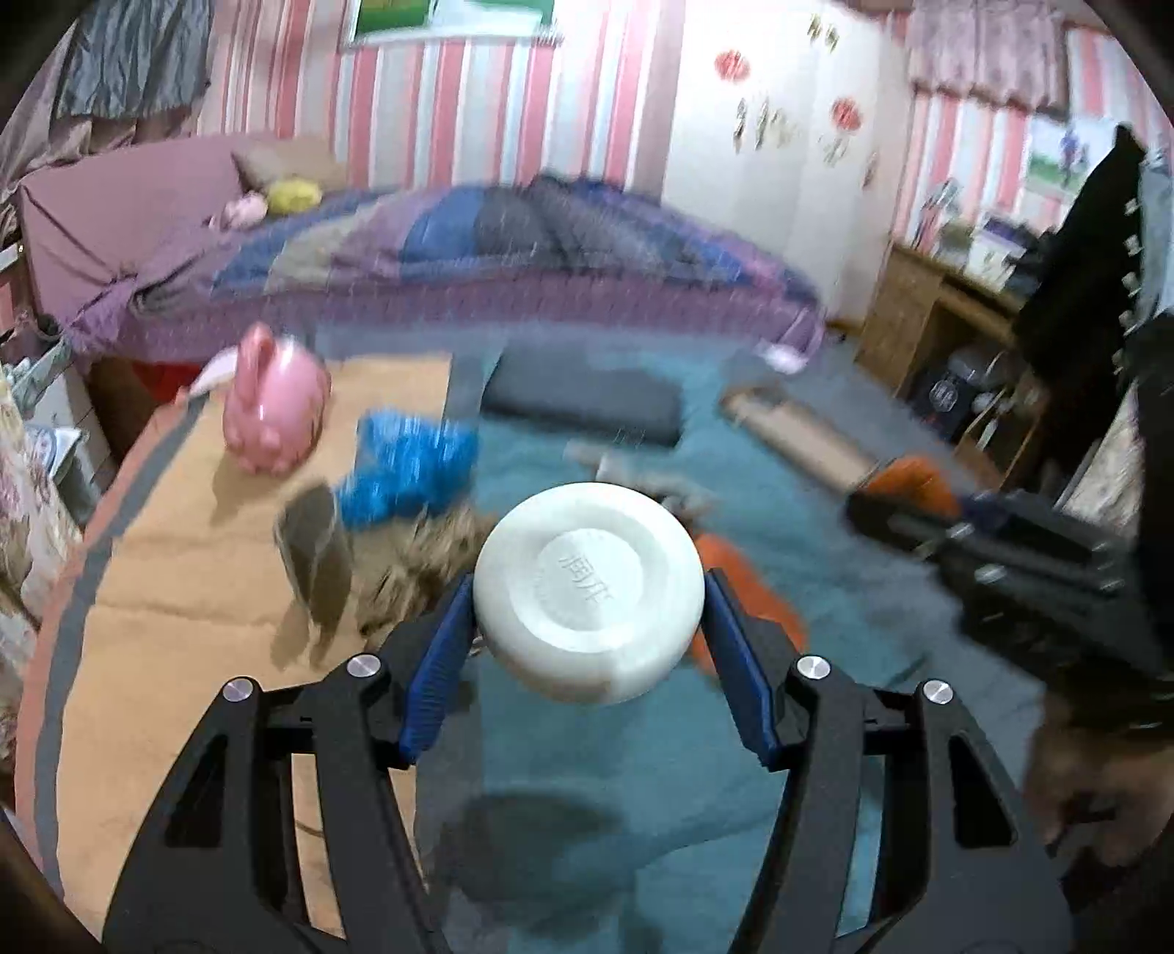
Hey, how wide's the white round jar @ (588, 624)? Give it in centimeters. Leave out the unit. -> 5.6
Length of the straight line joining the white round jar @ (588, 624) and the teal blanket @ (661, 771)? Give it in centimeters. Leave out the unit. -> 11.2
depth of the white round jar @ (588, 624)
Give it in centimeters. Leave out the unit. -> 9.8
